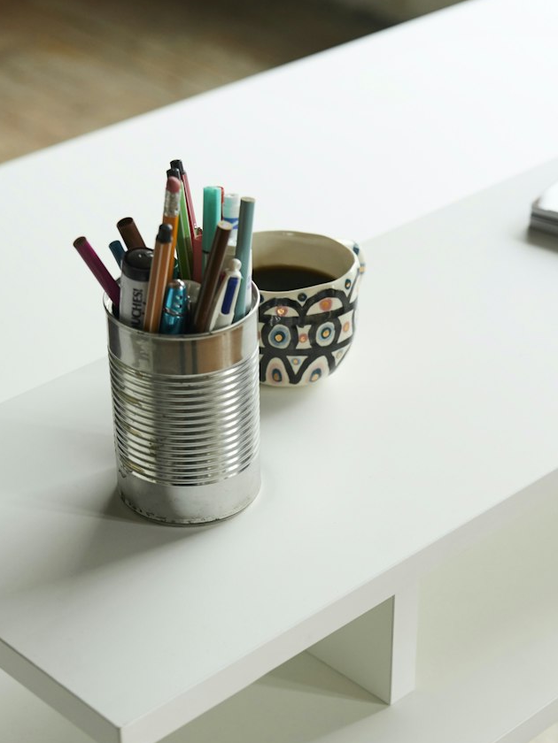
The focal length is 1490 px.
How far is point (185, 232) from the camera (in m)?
0.900
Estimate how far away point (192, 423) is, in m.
0.908
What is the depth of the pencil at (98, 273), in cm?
90.3
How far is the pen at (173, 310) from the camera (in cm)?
87.8
